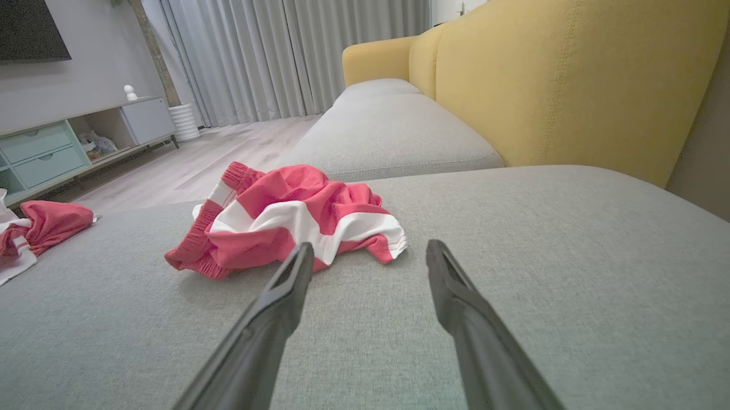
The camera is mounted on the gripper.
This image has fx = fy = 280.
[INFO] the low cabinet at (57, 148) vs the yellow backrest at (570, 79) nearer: the yellow backrest
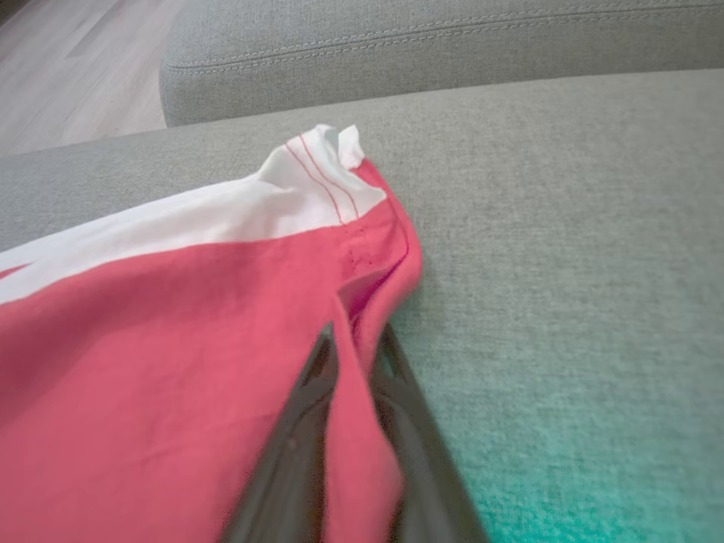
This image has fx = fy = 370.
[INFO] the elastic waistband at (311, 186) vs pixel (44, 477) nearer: pixel (44, 477)
